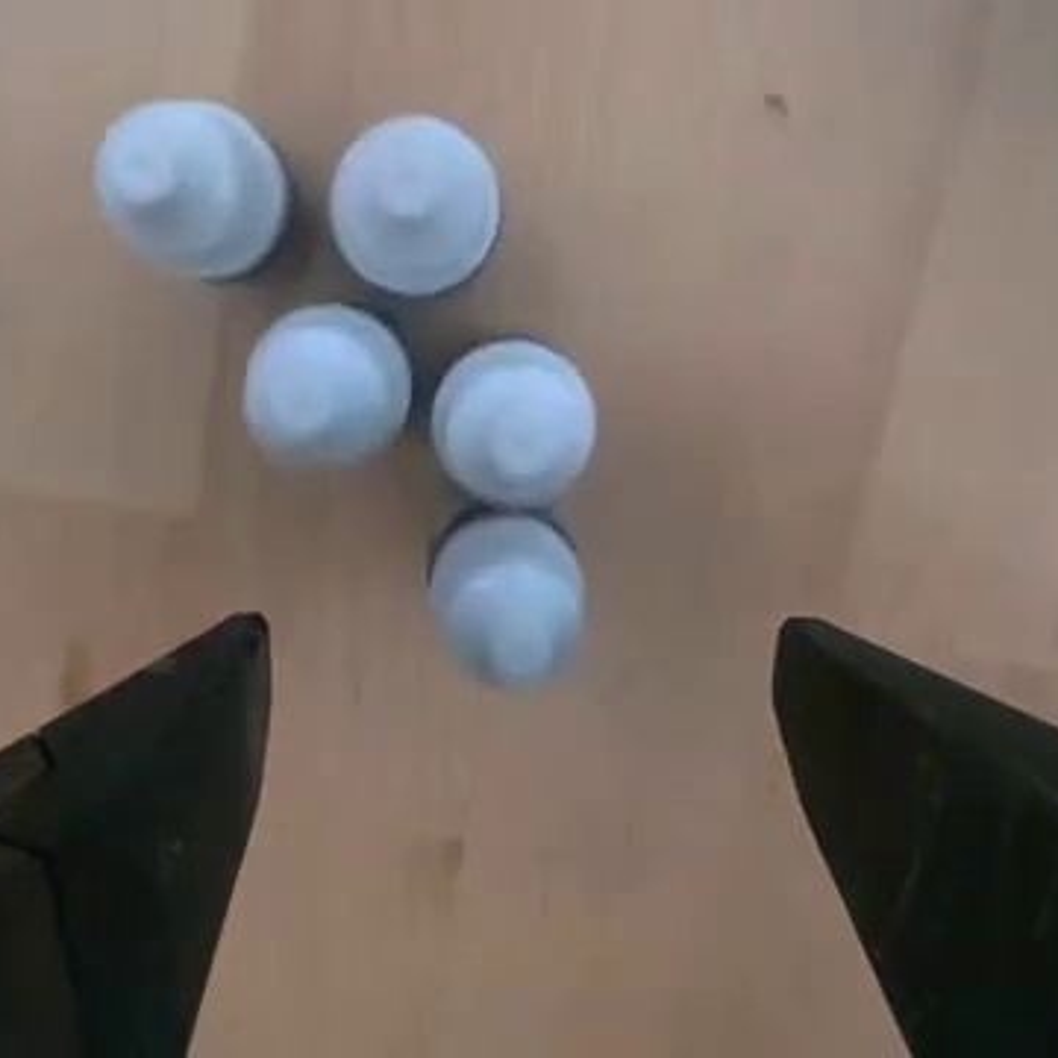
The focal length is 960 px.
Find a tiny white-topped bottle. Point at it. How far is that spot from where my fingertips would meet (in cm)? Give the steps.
Where the fingertips would meet: at (528, 695), depth ≈ 10.9 cm
Tiny white-topped bottle: at (189, 171), depth ≈ 8.7 cm
Forward = object depth − fingertip depth = 8.7 − 10.9 = -2.2 cm
Right of the fingertips ≈ -3.3 cm
Down from the fingertips ≈ -5.2 cm
Distance = √(forward² + right² + down²) = √((-2.2)² + (-3.3)² + (-5.2)²) = 6.5 cm
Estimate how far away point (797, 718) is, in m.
0.100
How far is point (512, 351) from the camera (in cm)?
10.2
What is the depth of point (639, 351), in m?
0.131
